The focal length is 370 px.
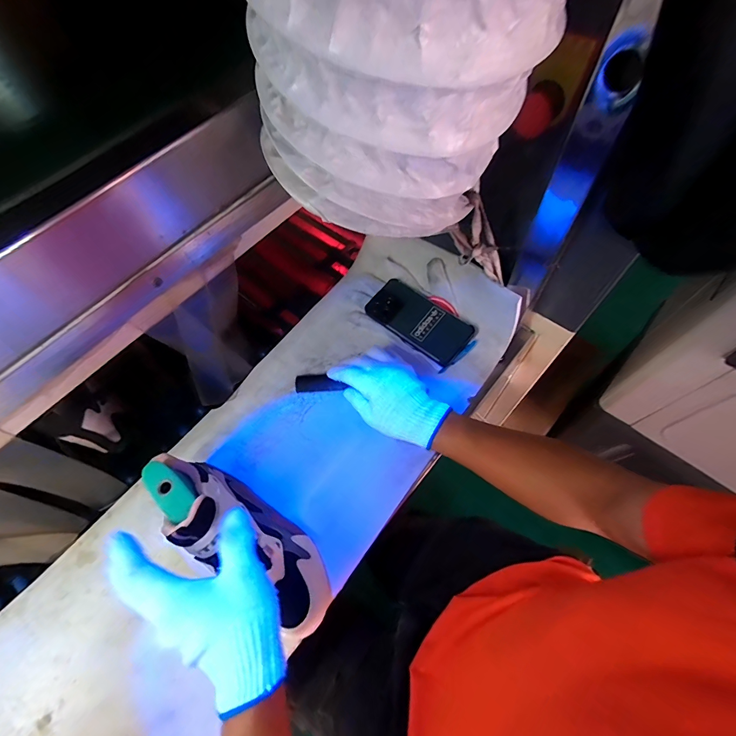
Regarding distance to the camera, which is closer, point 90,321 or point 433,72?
point 433,72

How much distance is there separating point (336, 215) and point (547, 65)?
0.228m

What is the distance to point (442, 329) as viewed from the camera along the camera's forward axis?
1.887ft

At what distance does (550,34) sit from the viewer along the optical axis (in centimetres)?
22.5

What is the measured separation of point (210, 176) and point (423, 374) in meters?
0.473

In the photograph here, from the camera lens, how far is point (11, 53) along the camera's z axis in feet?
2.004

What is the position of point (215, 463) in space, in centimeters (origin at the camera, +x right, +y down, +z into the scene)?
(-21.2, 13.2, 51.9)

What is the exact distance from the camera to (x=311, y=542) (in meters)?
0.471

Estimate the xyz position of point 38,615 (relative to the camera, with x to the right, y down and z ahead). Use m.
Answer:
(-0.400, 0.300, 0.453)

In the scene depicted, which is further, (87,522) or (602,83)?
(87,522)

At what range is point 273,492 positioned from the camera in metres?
0.504

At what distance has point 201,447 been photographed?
20.85 inches

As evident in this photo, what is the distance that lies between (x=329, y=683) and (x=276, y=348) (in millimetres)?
489

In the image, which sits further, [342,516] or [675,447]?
[675,447]

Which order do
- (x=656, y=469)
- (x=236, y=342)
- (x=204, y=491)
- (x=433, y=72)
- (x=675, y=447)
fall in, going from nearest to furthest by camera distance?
(x=433, y=72) → (x=204, y=491) → (x=236, y=342) → (x=675, y=447) → (x=656, y=469)

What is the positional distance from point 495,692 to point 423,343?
1.331 ft

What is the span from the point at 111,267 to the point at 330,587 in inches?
25.52

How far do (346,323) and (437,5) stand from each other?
17.41 inches

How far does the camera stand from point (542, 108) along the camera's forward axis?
13.24 inches

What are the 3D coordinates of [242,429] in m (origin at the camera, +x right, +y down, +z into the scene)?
(-0.185, 0.090, 0.549)

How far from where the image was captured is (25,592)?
475 millimetres

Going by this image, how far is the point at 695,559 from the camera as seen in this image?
0.274 meters

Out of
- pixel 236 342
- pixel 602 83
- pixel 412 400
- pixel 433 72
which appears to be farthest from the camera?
pixel 236 342
